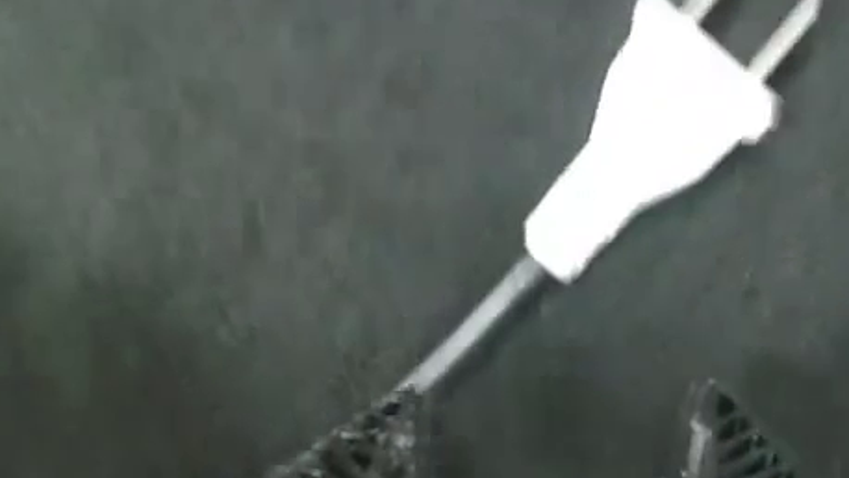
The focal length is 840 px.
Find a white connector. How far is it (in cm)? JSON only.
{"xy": [679, 102], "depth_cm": 12.7}
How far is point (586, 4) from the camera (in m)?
0.131
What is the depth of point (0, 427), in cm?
15.1
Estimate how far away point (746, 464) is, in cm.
11.2
